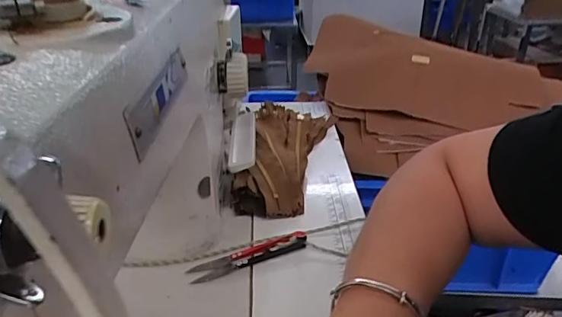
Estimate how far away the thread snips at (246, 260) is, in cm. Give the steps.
Opposite edges: (186, 273), (304, 231)
True span ~ 11.0 cm
Span in pixels = sqrt((304 - 186)**2 + (273 - 231)**2) = 125 px
Focal length ~ 460 px
Depth = focal length * true span / span in pixels = 460 * 11.0 / 125 = 40.5 cm
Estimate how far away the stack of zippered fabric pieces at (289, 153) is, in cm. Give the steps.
Opposite edges: (291, 109), (266, 217)
True span ~ 13.3 cm
Span in pixels = sqrt((291 - 266)**2 + (217 - 109)**2) = 111 px
Depth = focal length * true span / span in pixels = 460 * 13.3 / 111 = 55.1 cm
